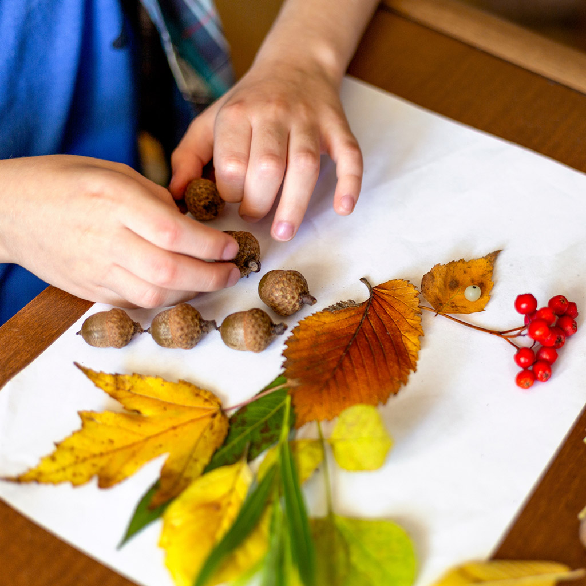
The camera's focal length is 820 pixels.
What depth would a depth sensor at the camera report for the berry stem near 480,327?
0.309 meters
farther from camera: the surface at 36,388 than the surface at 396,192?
No
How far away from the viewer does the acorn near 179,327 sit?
0.298 meters
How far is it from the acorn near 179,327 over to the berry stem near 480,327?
0.112 meters
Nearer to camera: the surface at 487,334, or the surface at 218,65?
The surface at 487,334
